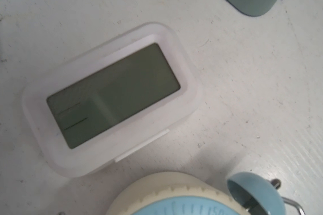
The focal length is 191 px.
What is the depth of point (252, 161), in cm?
13.5
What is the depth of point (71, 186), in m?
0.12
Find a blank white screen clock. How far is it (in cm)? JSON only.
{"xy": [113, 98], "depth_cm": 11.7}
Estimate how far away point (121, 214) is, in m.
0.07
